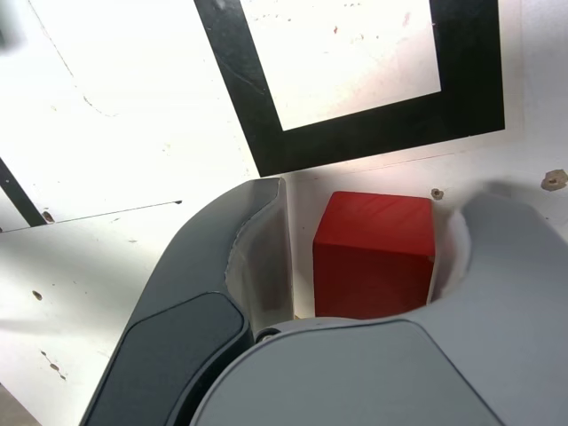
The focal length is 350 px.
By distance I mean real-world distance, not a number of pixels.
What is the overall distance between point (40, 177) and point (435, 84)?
22.4 cm

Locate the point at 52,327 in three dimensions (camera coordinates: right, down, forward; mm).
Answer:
(-209, 105, 314)

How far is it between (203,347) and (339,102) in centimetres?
10.2

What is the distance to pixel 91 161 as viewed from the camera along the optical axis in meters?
0.191

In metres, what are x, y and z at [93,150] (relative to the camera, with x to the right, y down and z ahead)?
(-0.102, -0.034, 0.187)

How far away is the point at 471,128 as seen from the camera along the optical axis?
0.402 ft

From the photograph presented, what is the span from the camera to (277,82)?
136 millimetres

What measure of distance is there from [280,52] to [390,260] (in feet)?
0.282

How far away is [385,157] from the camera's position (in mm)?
138

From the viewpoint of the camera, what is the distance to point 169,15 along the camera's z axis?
0.449ft

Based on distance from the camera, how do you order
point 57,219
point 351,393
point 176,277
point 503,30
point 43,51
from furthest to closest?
point 57,219
point 43,51
point 503,30
point 176,277
point 351,393

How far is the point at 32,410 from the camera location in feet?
1.517

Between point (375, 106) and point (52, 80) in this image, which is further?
point (52, 80)

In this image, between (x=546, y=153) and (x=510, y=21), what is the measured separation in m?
0.046

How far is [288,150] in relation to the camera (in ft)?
0.491

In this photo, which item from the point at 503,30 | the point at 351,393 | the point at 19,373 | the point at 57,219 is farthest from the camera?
the point at 19,373

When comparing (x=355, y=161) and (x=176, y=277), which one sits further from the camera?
(x=355, y=161)

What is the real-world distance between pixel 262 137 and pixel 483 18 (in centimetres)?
8.8

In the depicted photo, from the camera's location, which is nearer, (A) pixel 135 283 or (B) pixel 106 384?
(B) pixel 106 384

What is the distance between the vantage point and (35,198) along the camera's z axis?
8.85 inches

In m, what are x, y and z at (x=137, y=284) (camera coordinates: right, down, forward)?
(-0.099, 0.049, 0.237)

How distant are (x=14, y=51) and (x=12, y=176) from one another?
3.39 inches

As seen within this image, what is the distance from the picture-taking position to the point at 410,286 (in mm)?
117
